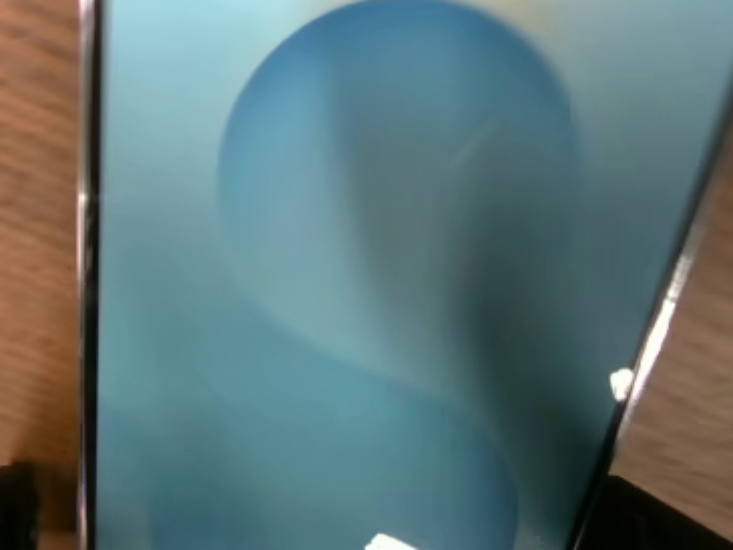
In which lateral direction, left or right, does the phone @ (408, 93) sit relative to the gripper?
Right
